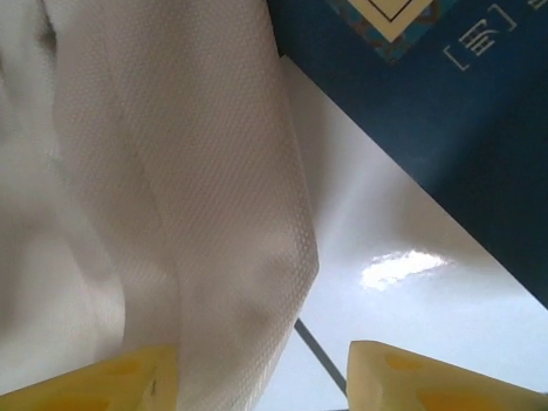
### you need to point at the navy book seen at (486, 109) - up or down in your camera picture? Tell me briefly.
Go up.

### State the lateral offset of the navy book seen at (486, 109) with respect to the gripper tips. Tell me briefly.
35mm to the right.

